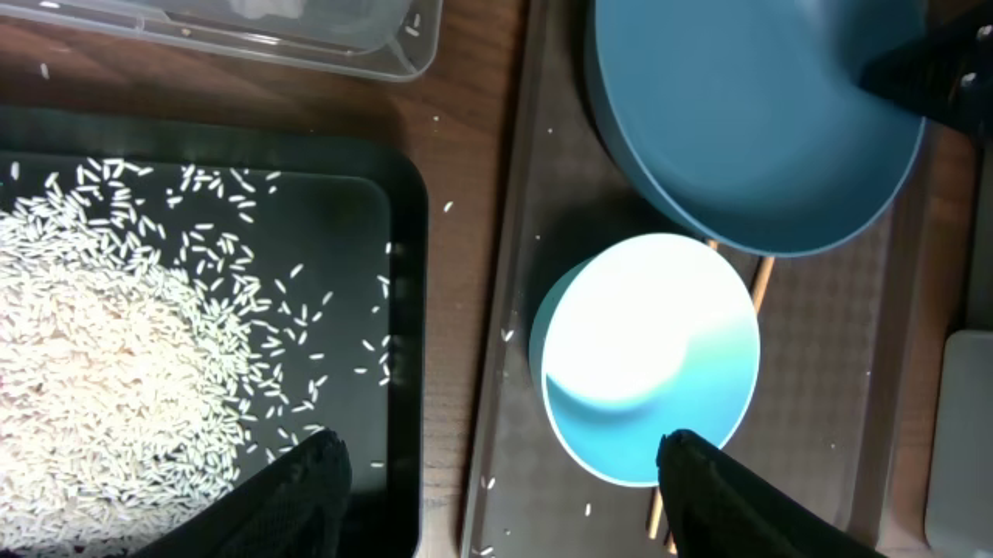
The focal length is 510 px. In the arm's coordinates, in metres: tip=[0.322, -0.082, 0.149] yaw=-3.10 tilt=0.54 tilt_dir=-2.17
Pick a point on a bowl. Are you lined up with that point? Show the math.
Bowl: pixel (643, 349)
Where the gripper would land: (388, 340)
Offset right in the image ≈ 0.140 m
Offset up in the image ≈ -0.010 m
Image right, in the arm's axes = (cos(yaw), sin(yaw)) = (cos(-3.10), sin(-3.10)) = (-0.999, -0.042)
Image up, in the arm's axes = (-sin(yaw), cos(yaw)) = (0.042, -0.999)
Move = offset right × image right + offset up × image up = 0.140 × (-0.999, -0.042) + (-0.010) × (0.042, -0.999) = (-0.140, 0.004) m
New position = tip + move = (0.322, -0.082) + (-0.140, 0.004) = (0.182, -0.078) m
Length of the move = √((-0.140)² + 0.004²) = 0.140 m
Lined up (within 0.02 m)? 0.140 ≥ 0.02, so no
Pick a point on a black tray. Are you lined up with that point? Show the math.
Black tray: pixel (346, 206)
Where the gripper would land: (388, 340)
Offset right in the image ≈ -0.018 m
Offset up in the image ≈ 0.063 m
Image right, in the arm's axes = (cos(yaw), sin(yaw)) = (cos(-3.10), sin(-3.10)) = (-0.999, -0.042)
Image up, in the arm's axes = (-sin(yaw), cos(yaw)) = (0.042, -0.999)
Move = offset right × image right + offset up × image up = -0.018 × (-0.999, -0.042) + 0.063 × (0.042, -0.999) = (0.021, -0.062) m
New position = tip + move = (0.322, -0.082) + (0.021, -0.062) = (0.343, -0.144) m
Length of the move = √(0.021² + (-0.062)²) = 0.065 m
Lined up (within 0.02 m)? 0.065 ≥ 0.02, so no
